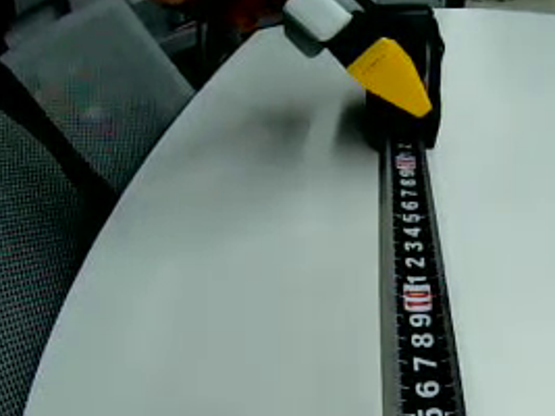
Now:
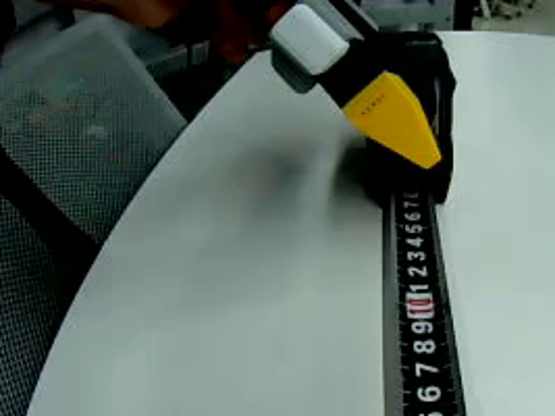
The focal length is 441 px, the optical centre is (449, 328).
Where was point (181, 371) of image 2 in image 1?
[201, 285]
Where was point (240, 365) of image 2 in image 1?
[255, 276]
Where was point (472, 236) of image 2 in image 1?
[461, 173]
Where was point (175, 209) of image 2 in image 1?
[191, 161]
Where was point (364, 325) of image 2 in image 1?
[366, 242]
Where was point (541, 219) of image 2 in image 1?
[522, 161]
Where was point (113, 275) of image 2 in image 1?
[133, 217]
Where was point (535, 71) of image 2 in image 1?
[521, 43]
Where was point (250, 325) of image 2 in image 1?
[264, 246]
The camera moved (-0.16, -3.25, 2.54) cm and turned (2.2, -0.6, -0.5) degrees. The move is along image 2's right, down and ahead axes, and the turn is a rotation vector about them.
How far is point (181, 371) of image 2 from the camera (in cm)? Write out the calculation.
Match in image 1: (201, 285)
Lens distortion: too large to triangulate
Depth ≈ 16.4 cm
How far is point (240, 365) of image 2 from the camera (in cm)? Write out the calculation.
Match in image 1: (255, 276)
Lens distortion: too large to triangulate
Depth ≈ 16.8 cm
